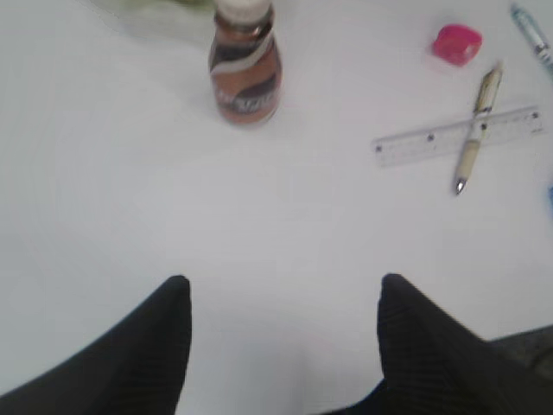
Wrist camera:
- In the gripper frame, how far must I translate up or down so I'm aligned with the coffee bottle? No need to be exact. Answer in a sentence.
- In end-effector coordinates, the vertical delta from the gripper's pointing axis to the coffee bottle is 5 centimeters up.
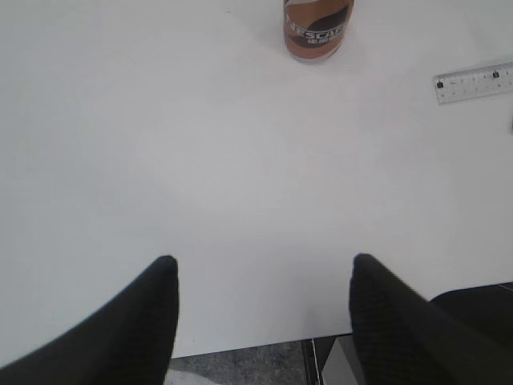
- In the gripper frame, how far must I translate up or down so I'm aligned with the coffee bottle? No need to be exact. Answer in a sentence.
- In end-effector coordinates, the vertical delta from the gripper's pointing axis to the coffee bottle is 8 centimeters up.
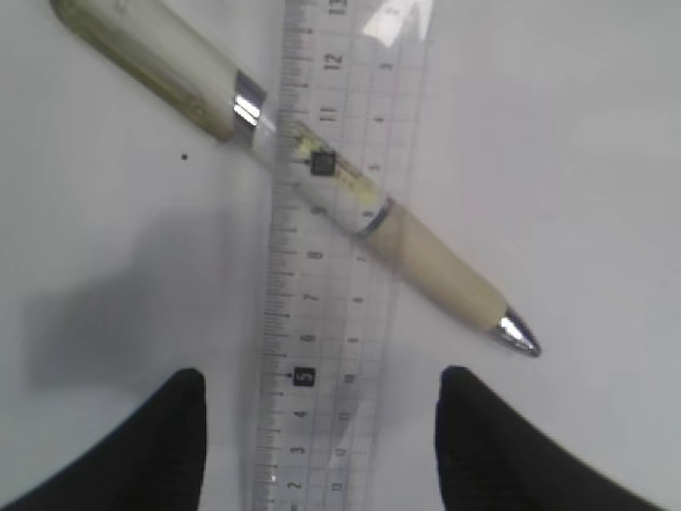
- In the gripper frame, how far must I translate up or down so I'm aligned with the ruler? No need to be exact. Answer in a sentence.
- In end-effector coordinates, the vertical delta from the gripper's pointing axis to the ruler is 7 centimeters up.
